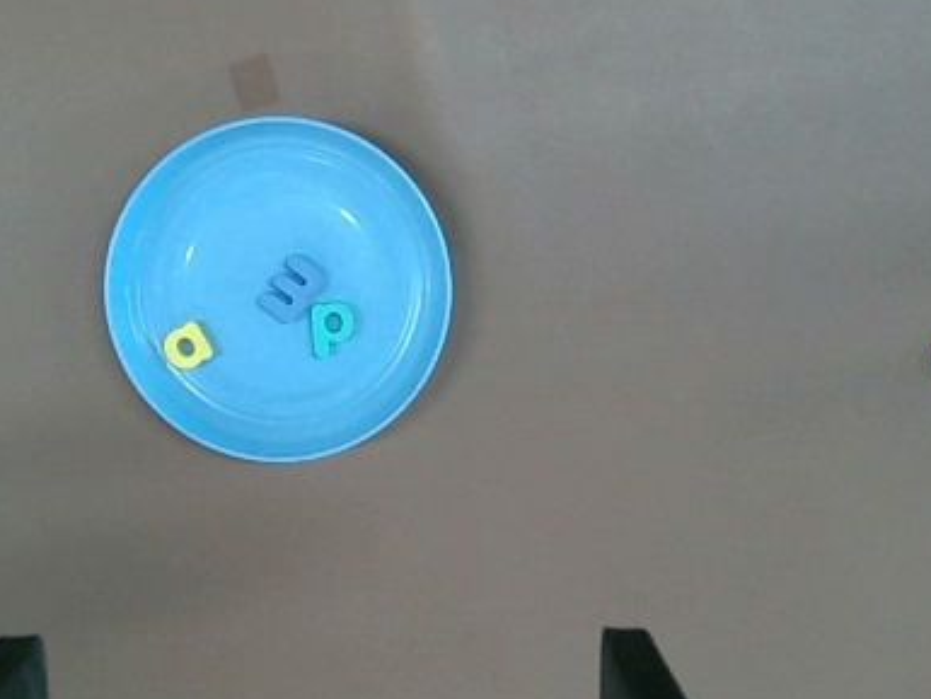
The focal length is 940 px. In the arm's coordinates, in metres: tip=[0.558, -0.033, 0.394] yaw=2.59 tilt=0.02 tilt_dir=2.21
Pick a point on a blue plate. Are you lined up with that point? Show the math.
Blue plate: pixel (269, 189)
Where the gripper would land: (355, 336)
Offset right in the picture: about -0.049 m
Offset up in the picture: about 0.087 m
Picture right, in the arm's axes = (cos(yaw), sin(yaw)) = (cos(2.59), sin(2.59)) = (-0.852, 0.524)
Picture up, in the arm's axes = (-sin(yaw), cos(yaw)) = (-0.524, -0.852)
Move = offset right * picture right + offset up * picture up = -0.049 * (-0.852, 0.524) + 0.087 * (-0.524, -0.852) = (-0.004, -0.100) m
Goal = tip + move = (0.558, -0.033) + (-0.004, -0.100) = (0.554, -0.133) m
Distance to move = sqrt((-0.004)^2 + (-0.100)^2) = 0.100 m
Lined up (within 0.02 m)? 0.100 >= 0.02, so no
